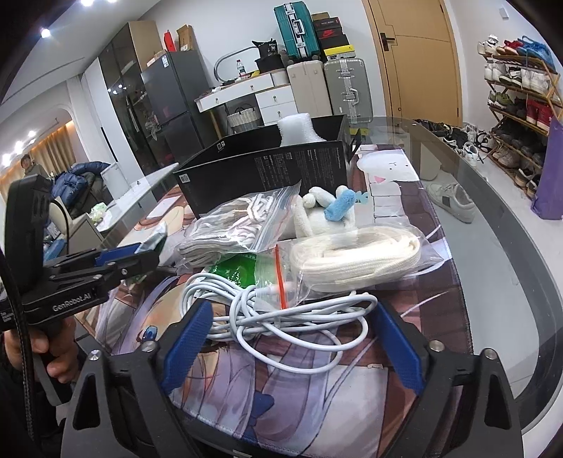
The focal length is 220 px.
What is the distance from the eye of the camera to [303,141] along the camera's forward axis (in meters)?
0.166

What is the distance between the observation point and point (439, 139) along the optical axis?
321 mm

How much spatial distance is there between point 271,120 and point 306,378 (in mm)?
2101

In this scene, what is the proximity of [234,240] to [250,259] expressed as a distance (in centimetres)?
2.6

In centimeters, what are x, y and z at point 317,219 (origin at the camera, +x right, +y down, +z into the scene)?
(1.9, -1.8, 16.3)

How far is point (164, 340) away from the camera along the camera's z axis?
0.069m

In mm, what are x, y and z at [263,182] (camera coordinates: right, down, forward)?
(-25, -54, 183)

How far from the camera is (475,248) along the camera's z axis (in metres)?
0.594

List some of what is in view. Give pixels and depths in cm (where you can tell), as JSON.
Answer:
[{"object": "purple bag", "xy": [552, 169]}, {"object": "shoe rack", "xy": [521, 92]}, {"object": "green packet", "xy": [239, 268], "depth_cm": 15.9}, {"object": "tangled white cable", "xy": [282, 317]}, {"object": "white plush toy", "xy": [331, 208], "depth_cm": 15.5}]

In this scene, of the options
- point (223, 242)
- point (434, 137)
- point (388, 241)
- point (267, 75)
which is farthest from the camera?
point (267, 75)

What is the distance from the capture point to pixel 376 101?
179.8cm

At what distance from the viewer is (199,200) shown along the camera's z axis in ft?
0.714

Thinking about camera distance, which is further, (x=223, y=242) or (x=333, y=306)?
(x=223, y=242)

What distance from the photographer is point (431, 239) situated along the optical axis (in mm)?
151

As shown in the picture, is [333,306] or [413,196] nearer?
[333,306]

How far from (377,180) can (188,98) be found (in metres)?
2.368

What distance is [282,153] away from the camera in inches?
6.32

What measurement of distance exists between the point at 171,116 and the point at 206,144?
56.6 centimetres
